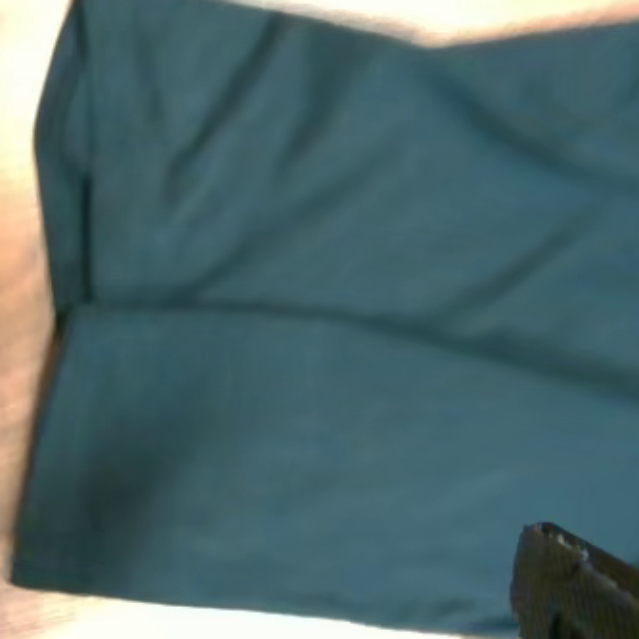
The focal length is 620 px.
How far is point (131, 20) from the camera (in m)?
0.248
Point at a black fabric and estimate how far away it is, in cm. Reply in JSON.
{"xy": [446, 293], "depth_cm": 28.6}
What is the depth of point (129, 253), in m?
0.258
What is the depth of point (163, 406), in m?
0.267
